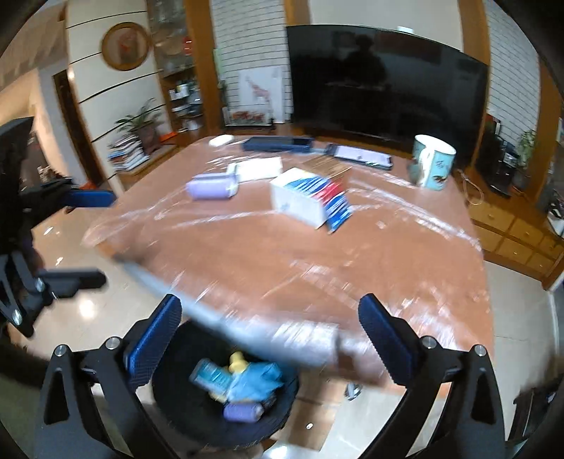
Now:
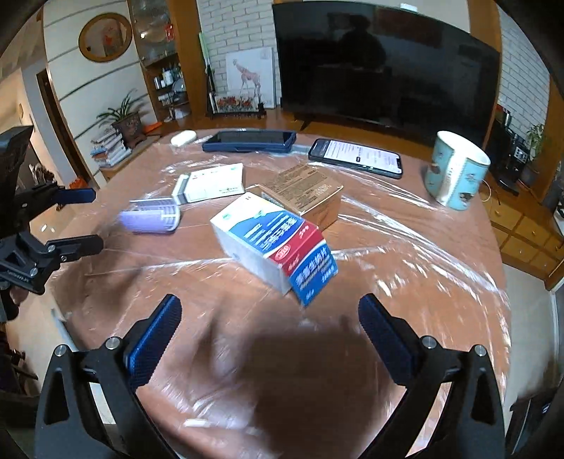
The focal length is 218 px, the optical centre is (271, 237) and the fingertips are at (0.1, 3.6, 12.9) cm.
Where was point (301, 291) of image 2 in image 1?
[331, 219]
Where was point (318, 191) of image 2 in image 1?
[336, 168]
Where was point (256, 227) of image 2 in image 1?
[301, 184]
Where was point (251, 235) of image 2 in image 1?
[299, 187]
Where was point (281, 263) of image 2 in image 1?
[320, 198]
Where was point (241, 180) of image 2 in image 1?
[280, 166]
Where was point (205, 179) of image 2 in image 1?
[251, 166]
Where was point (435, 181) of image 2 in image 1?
[415, 170]
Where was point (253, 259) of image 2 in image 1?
[299, 201]
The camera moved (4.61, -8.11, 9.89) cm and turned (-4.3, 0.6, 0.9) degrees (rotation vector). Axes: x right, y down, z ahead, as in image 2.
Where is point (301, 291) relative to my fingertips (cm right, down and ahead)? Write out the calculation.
Match in image 1: (331, 219)
Lens distortion: small
With the camera's turn undone = (331, 219) rotated by (4.3, -0.6, -0.9) degrees = (329, 202)
Shift in y = 202 - 291 = -89 px
Pixels from centre = 202 - 237 = -35 px
Depth = (focal length × move down - pixels from centre × move ahead) / shift = (218 × (-8.11) - (-35) × 9.89) / (-89) = (-1767.98 - (-346.15)) / (-89) = -1421.83 / (-89) = 16.0 cm
Right of the camera ≈ 2.3 cm
Down from the camera ≈ 4.1 cm
Offset = (right, down, depth) - fingertips = (2.3, 4.1, 16.0) - (0.1, 3.6, 12.9) = (2.2, 0.5, 3.1) cm
Between the fingers? no
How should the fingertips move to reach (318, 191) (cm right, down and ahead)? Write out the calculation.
Match in image 1: (336, 168)
Lens distortion: too large to triangulate
Depth ≈ 18.5 cm
Right of the camera = (x - centre x) × depth / focal length = (318 - 271) × 18.5 / 218 = 4.0 cm
Down from the camera = (y - centre y) × depth / focal length = (191 - 237) × 18.5 / 218 = -3.9 cm
Offset = (right, down, depth) - fingertips = (4.0, -3.9, 18.5) - (0.1, 3.6, 12.9) = (3.9, -7.5, 5.6) cm
Between the fingers? no
